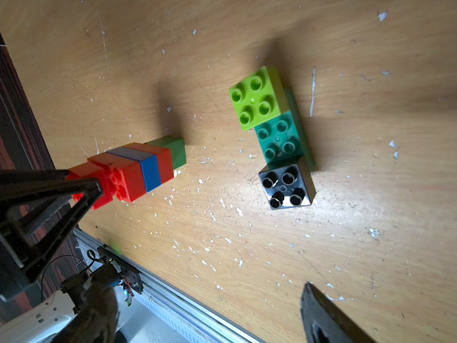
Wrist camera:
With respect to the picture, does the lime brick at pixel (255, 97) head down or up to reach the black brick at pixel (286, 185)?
Down

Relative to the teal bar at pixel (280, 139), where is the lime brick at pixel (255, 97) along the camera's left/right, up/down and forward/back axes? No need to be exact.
Left by 1 in, up by 1 in, back by 1 in

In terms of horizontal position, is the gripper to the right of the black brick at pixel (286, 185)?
No

